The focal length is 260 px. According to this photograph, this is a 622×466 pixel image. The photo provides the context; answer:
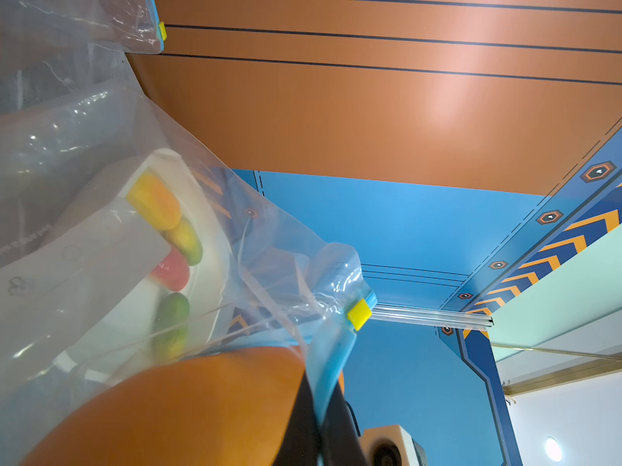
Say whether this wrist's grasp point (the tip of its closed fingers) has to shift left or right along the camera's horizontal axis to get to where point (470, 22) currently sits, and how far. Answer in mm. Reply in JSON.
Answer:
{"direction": "right", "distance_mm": 197}

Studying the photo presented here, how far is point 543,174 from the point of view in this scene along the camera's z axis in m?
0.464

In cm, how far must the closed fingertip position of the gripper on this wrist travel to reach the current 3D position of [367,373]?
90.5

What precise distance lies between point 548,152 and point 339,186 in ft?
1.222

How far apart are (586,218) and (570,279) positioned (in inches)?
18.55

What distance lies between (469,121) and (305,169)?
0.981ft

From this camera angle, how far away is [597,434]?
1.526 m

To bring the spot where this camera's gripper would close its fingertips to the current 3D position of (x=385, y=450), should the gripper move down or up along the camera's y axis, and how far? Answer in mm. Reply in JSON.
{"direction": "down", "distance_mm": 85}

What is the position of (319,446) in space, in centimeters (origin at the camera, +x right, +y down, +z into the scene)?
(0.2, 4.8, 6.4)

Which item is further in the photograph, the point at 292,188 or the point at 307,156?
the point at 292,188

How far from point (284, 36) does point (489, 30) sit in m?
0.267

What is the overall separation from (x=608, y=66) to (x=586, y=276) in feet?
2.600

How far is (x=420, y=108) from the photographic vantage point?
1.334 feet

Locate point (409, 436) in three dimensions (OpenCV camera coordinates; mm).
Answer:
(66, 127, 172)

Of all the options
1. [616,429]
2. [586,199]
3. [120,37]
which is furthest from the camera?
[616,429]

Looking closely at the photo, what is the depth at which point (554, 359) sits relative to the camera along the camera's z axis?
1602 millimetres

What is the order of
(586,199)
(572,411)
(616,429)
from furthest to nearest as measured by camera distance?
(572,411) → (616,429) → (586,199)

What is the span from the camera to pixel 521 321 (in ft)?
3.741

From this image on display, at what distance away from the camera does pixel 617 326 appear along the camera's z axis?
107.8cm

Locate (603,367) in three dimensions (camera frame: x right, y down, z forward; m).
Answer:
(1.734, 0.743, 1.486)

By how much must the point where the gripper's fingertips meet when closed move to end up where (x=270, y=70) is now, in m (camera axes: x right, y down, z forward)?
(-0.065, -0.281, 0.300)

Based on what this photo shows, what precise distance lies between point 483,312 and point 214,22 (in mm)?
1088

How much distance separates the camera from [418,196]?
1.808 ft

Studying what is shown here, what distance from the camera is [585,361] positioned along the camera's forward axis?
1530 millimetres

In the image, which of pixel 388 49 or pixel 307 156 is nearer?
pixel 388 49

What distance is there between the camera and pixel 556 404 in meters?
1.789

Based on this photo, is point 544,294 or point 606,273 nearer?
point 606,273
